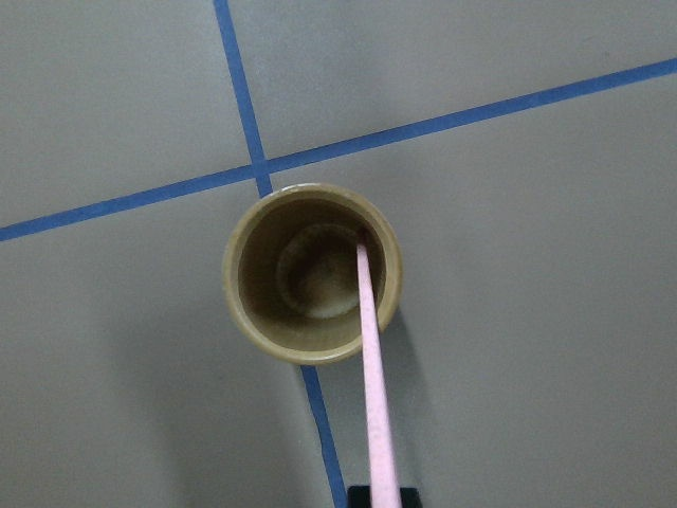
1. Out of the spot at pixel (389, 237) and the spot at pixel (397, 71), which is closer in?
spot at pixel (389, 237)
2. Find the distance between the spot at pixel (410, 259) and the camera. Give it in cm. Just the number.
34.7
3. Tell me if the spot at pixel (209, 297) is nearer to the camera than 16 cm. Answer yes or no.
no
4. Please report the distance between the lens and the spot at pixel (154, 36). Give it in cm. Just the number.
35.2
